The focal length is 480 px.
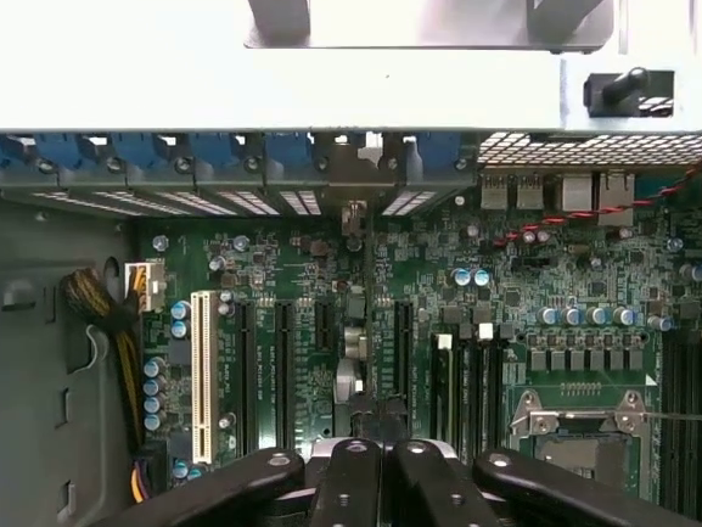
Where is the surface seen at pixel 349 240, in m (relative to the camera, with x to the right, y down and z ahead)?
(-0.001, -0.012, 0.248)

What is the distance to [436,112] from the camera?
0.100m

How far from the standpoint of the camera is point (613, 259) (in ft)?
0.829

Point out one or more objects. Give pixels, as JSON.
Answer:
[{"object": "gpu", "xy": [353, 338]}]

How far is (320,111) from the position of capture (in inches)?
3.92

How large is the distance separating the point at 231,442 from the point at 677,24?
337 millimetres

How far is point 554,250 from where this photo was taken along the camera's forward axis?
25.2 cm

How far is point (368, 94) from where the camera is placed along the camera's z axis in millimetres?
100

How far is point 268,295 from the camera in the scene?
24.9 cm

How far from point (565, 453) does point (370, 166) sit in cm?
20.1

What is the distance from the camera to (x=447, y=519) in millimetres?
79

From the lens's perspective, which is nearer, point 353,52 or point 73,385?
point 353,52

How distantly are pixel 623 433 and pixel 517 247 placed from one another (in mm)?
115

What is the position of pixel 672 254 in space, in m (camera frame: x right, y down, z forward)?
(0.171, -0.005, 0.253)

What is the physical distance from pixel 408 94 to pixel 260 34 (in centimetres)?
19.5

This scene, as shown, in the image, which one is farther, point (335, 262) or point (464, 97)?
point (335, 262)

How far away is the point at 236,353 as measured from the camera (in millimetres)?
247

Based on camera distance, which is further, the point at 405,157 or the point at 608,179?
the point at 608,179
